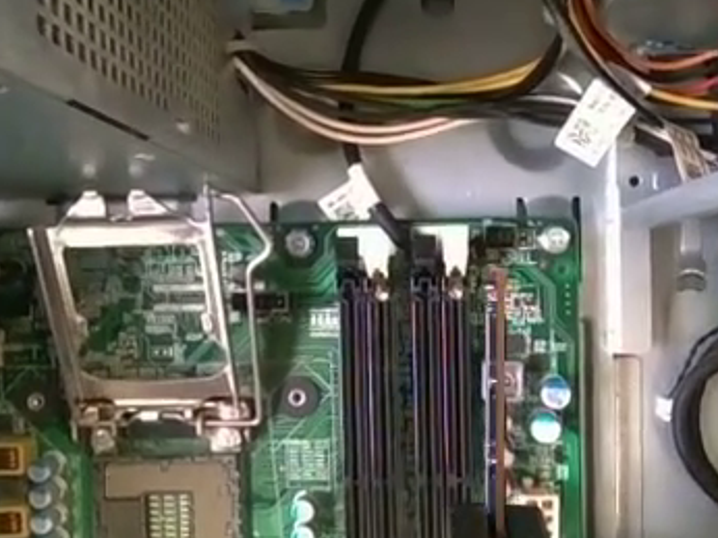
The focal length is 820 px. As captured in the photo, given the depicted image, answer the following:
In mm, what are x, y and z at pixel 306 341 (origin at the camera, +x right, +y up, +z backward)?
(-14, -21, -233)

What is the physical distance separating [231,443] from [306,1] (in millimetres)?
129

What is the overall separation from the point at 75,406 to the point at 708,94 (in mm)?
188

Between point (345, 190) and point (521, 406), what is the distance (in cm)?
7.9

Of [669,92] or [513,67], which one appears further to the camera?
[513,67]

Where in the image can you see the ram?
(501,422)

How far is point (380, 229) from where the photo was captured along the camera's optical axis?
22.4 cm

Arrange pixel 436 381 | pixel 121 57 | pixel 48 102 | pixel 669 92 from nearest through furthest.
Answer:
pixel 48 102 < pixel 121 57 < pixel 669 92 < pixel 436 381

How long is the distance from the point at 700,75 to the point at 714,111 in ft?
0.035

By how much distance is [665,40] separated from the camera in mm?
212

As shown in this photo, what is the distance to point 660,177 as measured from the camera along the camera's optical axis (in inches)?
8.96

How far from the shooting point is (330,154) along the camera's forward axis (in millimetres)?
241

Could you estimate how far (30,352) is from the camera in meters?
0.240

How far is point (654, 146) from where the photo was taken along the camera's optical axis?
22.3cm

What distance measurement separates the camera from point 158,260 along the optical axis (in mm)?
237

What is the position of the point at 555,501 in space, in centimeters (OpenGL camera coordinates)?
(5.4, -6.4, -22.0)

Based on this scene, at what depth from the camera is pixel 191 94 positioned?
7.17 inches

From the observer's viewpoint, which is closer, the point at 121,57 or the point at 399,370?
the point at 121,57
